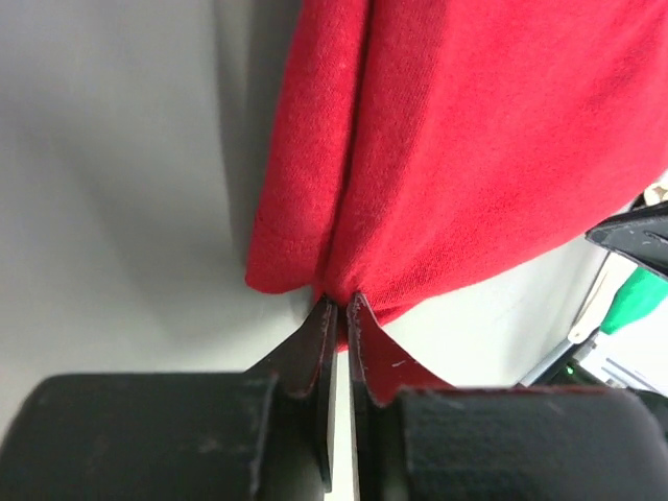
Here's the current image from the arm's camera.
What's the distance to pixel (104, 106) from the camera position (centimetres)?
About 8.2 cm
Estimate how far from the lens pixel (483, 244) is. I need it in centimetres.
About 17.3 cm
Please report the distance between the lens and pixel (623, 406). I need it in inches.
About 1.3 in
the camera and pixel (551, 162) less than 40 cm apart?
Yep
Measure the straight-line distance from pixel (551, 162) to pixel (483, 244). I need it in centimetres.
About 5.2 cm
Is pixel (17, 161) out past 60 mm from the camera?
Yep
